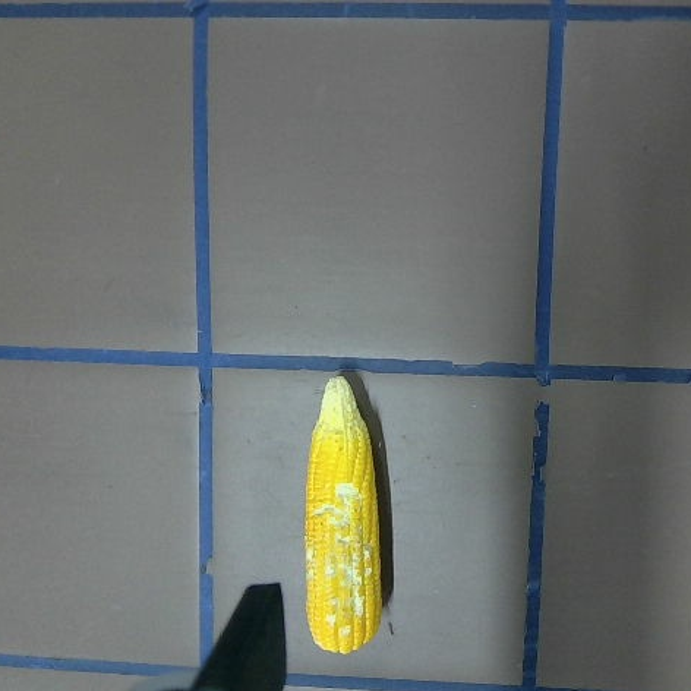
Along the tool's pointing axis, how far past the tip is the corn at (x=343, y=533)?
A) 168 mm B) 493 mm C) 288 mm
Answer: C
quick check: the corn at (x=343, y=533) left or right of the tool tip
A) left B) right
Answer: A
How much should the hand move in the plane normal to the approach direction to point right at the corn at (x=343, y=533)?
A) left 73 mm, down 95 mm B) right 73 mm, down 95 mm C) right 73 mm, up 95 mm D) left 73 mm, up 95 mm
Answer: A
